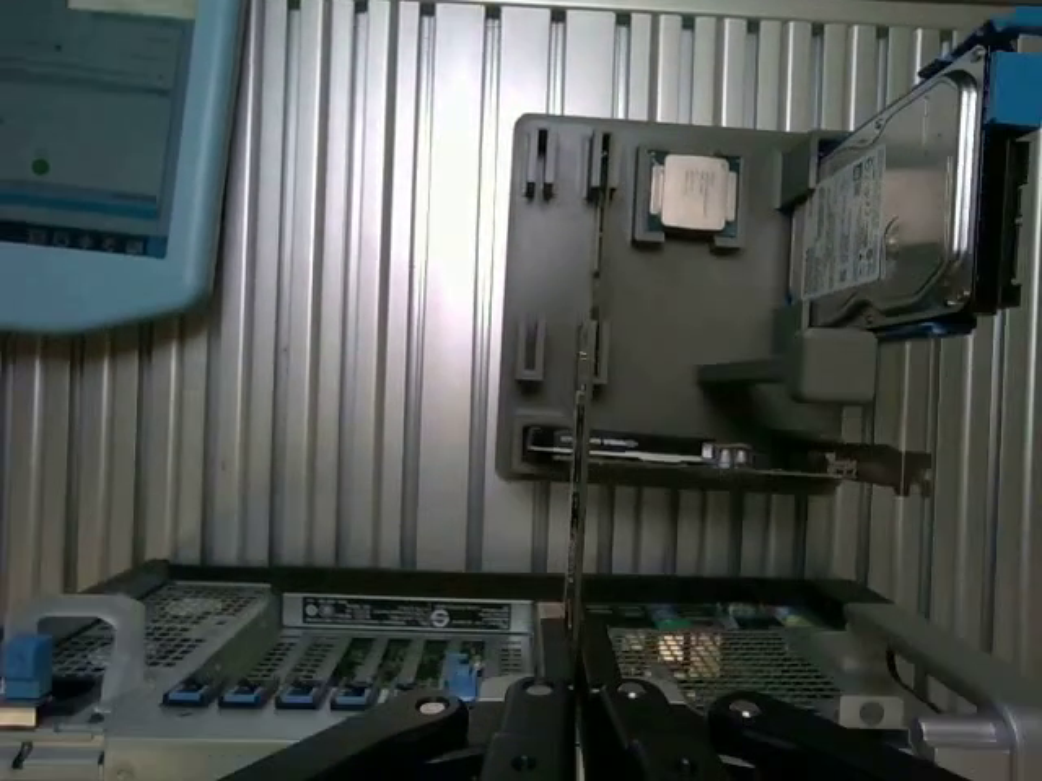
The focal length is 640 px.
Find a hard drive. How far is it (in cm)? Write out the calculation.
Position in the image: (902, 244)
Opposite edges: (904, 329), (914, 90)
Span in the image = √((914 − 904)² + (329 − 90)²) = 239 px
Real span ≈ 10.0 cm
Distance from the camera = focal length × real span ÷ span in the image = 640 × 10.0 ÷ 239 = 26.8 cm
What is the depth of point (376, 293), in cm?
38.4
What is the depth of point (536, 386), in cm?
37.8
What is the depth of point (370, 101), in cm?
38.4
